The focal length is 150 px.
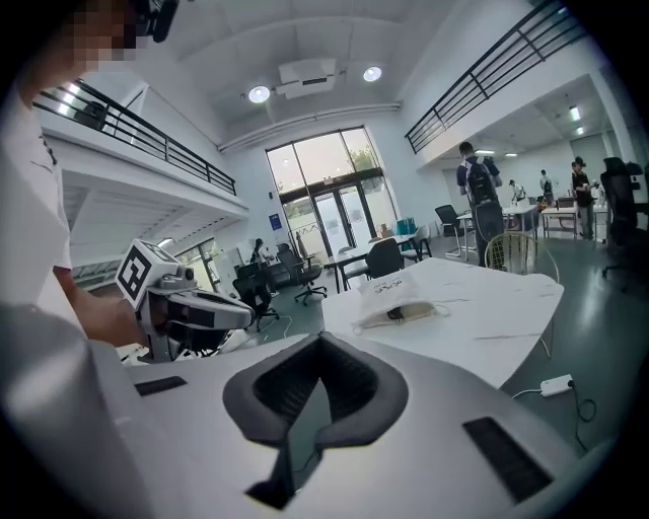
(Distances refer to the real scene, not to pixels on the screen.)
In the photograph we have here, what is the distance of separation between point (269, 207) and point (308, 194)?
1297 millimetres

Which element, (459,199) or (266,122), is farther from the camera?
(459,199)

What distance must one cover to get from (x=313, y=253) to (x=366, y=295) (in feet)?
13.822

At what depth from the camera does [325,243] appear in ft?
15.784

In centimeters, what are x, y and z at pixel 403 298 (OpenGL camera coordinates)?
(25.7, -13.4, -44.8)

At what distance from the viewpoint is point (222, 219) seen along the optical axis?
14.035 feet

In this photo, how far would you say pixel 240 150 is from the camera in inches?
165.96

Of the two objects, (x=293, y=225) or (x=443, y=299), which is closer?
(x=443, y=299)

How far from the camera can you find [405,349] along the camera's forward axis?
32.6 cm

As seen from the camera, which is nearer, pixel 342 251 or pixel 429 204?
pixel 342 251

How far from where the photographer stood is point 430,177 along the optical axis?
4.436 m

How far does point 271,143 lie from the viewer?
4.275 metres

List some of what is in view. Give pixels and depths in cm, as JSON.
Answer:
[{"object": "hair dryer", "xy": [395, 313], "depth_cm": 45.1}]

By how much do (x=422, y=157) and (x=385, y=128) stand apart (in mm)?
1660

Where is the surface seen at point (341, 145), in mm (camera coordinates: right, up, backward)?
(640, 3805, -4558)

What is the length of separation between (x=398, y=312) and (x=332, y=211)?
4.601 m

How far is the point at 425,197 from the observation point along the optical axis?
4491 mm

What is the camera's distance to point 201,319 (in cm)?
14.5
